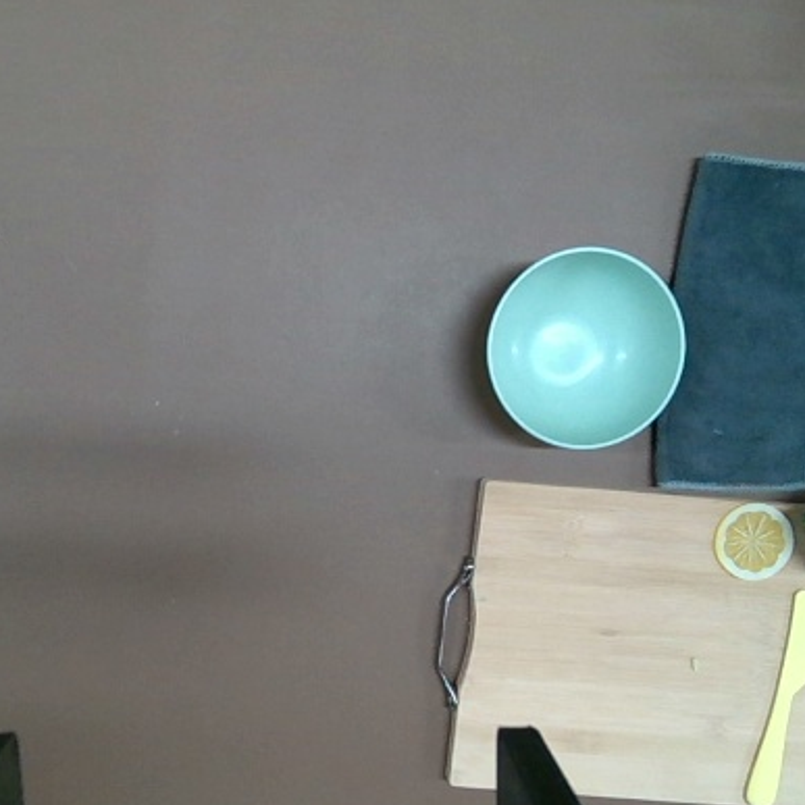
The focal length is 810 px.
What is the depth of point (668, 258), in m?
0.579
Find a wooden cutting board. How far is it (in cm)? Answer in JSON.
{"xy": [616, 641], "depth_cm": 59.9}
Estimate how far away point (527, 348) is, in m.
0.573
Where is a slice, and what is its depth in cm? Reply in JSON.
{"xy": [756, 537], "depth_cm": 59.0}
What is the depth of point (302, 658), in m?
0.605
